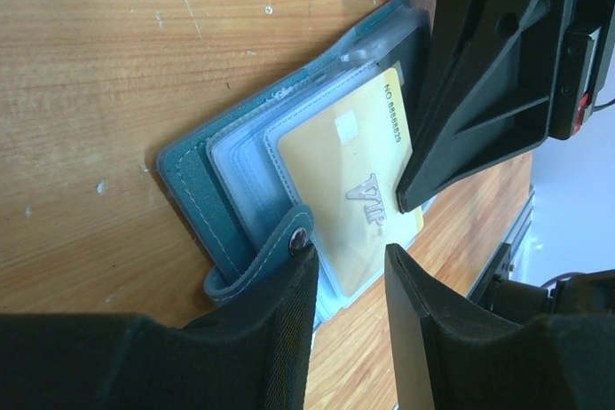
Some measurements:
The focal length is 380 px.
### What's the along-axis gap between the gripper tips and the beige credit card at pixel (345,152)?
2.3 cm

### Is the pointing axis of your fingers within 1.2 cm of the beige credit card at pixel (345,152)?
No

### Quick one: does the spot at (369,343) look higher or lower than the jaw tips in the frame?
Lower

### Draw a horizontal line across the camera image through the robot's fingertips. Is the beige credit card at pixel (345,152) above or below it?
Above

